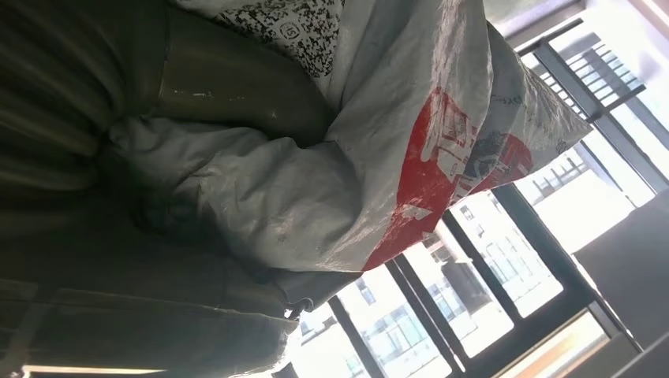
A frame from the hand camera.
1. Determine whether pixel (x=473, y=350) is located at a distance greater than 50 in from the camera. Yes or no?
yes
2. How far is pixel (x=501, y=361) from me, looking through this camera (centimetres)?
approximately 207.4 cm
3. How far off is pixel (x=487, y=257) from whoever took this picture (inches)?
approximately 90.1 in
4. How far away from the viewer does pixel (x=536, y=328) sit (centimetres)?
approximately 211.5 cm
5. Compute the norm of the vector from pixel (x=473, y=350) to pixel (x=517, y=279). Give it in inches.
approximately 21.6 in
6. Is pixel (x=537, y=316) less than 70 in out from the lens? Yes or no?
no
